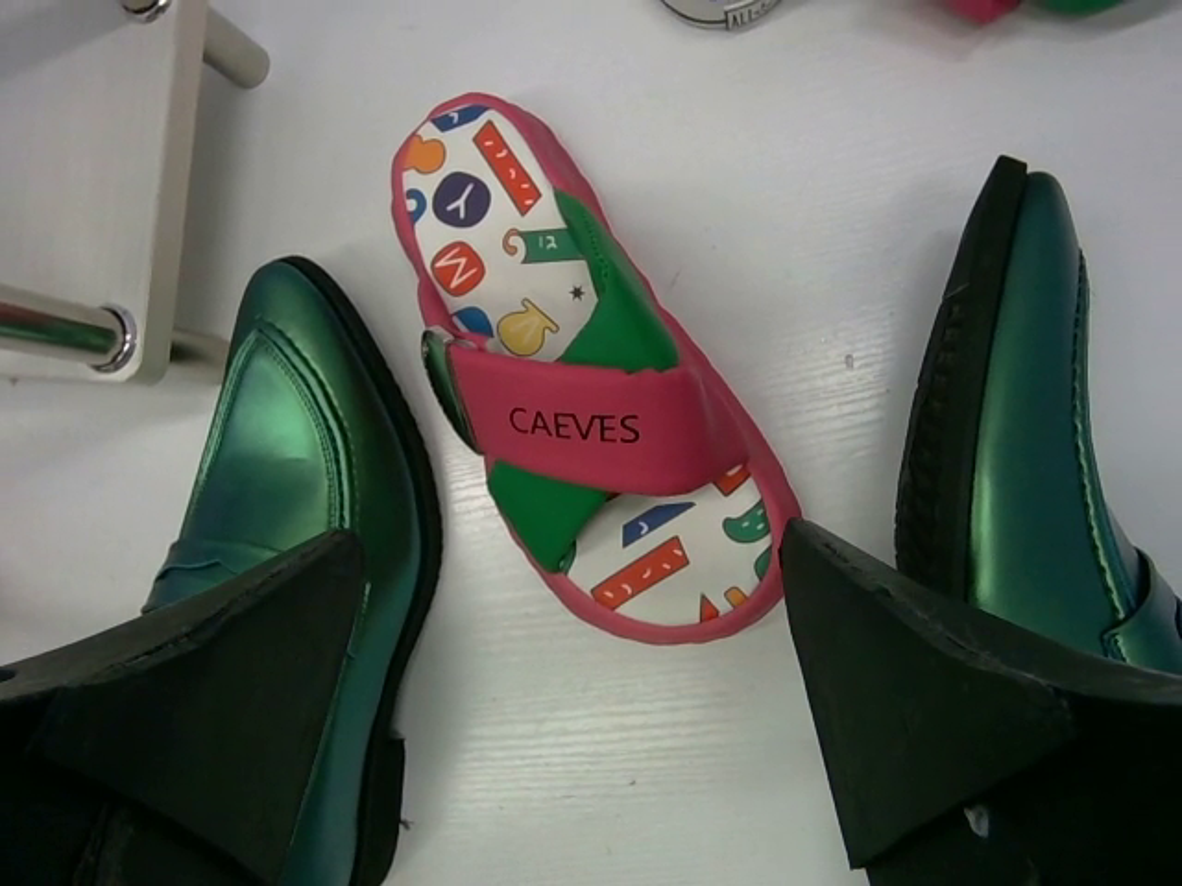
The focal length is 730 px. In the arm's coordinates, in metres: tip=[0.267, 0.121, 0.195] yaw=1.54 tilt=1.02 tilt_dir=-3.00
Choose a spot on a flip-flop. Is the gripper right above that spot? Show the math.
Flip-flop: pixel (641, 490)
Going straight down, the gripper lands at: (679, 540)
Error right in the picture: about -0.006 m
Error up in the picture: about 0.017 m
Picture right, in the arm's axes = (cos(yaw), sin(yaw)) = (cos(1.54), sin(1.54)) = (0.031, 1.000)
Picture up, in the arm's axes = (-sin(yaw), cos(yaw)) = (-1.000, 0.031)
Move = error right * picture right + error up * picture up = -0.006 * (0.031, 1.000) + 0.017 * (-1.000, 0.031) = (-0.017, -0.005) m
Target = tip + move = (0.267, 0.121) + (-0.017, -0.005) = (0.250, 0.116) m
Distance to move = sqrt((-0.017)^2 + (-0.005)^2) = 0.018 m
Lined up (within 0.02 m)? 0.018 < 0.02, so yes
